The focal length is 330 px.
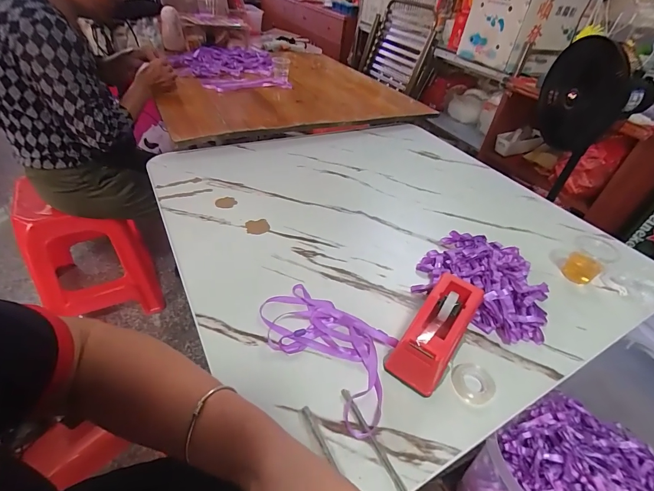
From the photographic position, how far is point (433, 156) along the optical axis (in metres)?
0.96

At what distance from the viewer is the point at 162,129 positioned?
1.61m

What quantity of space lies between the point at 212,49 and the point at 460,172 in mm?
1122

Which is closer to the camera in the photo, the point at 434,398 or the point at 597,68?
the point at 434,398

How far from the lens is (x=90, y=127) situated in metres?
0.82

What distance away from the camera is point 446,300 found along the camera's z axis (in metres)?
0.42

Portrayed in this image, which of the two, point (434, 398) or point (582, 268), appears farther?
point (582, 268)

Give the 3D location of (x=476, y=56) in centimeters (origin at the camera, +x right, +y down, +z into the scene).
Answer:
(78.9, -99.8, 176.6)

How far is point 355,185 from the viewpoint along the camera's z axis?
785 millimetres

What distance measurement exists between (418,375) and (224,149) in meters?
0.73

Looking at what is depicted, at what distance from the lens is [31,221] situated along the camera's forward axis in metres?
0.98

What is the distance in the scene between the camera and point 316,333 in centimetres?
45.0

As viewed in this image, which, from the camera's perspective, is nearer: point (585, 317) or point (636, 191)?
point (585, 317)

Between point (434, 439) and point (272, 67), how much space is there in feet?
4.49

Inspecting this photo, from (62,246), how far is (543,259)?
179.5cm

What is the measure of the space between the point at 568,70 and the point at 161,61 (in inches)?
51.38

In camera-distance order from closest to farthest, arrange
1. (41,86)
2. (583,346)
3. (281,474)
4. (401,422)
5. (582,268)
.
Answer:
1. (281,474)
2. (401,422)
3. (583,346)
4. (582,268)
5. (41,86)

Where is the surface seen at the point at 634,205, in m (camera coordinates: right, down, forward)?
(1.410, -0.185, 1.533)

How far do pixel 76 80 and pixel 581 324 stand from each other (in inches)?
44.77

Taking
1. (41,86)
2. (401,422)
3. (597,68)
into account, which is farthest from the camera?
(597,68)

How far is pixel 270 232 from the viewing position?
61.5 centimetres

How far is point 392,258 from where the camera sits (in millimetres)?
581

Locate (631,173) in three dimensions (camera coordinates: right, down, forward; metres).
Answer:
(1.230, -0.289, 1.350)
